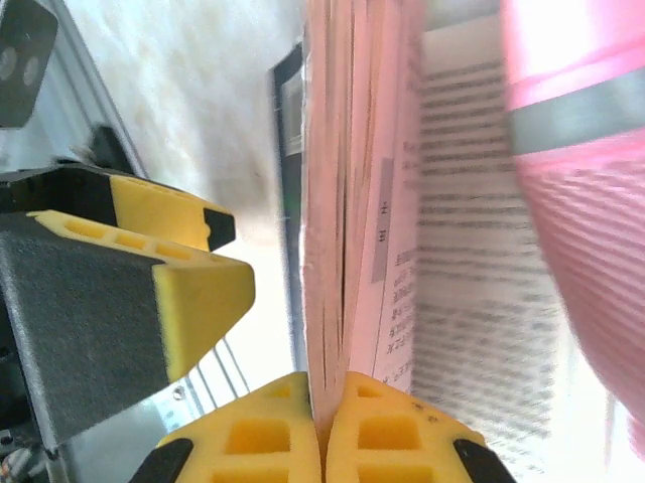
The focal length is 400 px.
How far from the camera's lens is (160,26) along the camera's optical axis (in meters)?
0.268

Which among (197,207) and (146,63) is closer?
(197,207)

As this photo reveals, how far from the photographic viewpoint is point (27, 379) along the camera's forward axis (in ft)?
0.325

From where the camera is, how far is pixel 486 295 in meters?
0.150

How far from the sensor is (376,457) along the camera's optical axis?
59 mm

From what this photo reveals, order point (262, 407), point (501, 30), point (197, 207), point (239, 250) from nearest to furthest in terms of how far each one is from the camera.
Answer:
point (262, 407)
point (501, 30)
point (197, 207)
point (239, 250)

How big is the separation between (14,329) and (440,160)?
0.142 m

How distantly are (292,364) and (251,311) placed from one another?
42 millimetres

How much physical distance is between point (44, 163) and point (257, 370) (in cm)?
40.0

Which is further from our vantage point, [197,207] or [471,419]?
[197,207]

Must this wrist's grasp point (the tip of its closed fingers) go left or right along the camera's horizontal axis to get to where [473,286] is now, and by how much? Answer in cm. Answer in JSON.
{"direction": "right", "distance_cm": 5.7}

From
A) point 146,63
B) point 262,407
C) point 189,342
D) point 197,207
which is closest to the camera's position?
point 262,407

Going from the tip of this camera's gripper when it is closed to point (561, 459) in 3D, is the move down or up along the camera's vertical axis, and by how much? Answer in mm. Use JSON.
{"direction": "down", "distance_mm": 41}

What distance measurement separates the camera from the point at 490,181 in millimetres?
144

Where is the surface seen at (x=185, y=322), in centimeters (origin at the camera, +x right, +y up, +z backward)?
(-3.6, -2.0, -10.5)

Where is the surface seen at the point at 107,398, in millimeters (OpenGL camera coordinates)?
(-57, -41, -104)

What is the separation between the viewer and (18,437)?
4.23 inches

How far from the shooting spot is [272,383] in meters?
0.084

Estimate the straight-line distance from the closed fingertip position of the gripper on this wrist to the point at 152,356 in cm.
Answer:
4.7

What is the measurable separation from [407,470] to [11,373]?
0.344 ft

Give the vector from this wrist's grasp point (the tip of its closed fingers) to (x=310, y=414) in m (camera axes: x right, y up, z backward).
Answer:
(-0.003, 0.005, 0.022)

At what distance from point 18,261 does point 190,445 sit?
6.3cm

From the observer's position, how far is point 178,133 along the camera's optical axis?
270mm

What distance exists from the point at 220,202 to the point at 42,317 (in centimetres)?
16.1

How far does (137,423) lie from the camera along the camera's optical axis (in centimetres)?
37.5

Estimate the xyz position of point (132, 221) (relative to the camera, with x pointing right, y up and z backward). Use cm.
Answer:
(-9.3, 1.2, -19.2)
